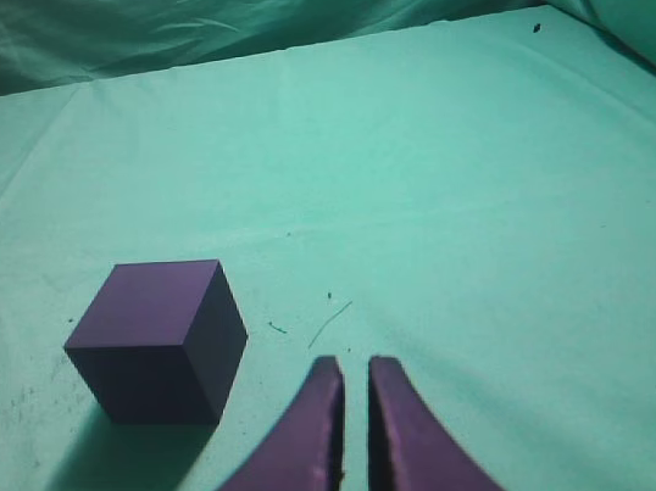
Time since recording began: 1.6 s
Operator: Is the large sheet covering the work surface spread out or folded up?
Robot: It is spread out.
Operator: In three-dimensional space, how far apart are point (571, 89) and the cube block seen at (157, 339) in cm? Digits only.
Robot: 37.8
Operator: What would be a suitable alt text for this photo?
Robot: A dark purple block sits on a green surface in front of a robot gripper.
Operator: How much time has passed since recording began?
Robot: 1.6 s have passed since recording began.
Operator: Depth estimate for point (645, 258), please. Report lengths in cm. Digits only.
Robot: 31.1
Operator: How far into the scene is the cube block seen at (157, 339), counting from the camera in cm? Digits only.
Robot: 25.1
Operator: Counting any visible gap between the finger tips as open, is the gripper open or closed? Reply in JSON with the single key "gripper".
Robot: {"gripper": "open"}
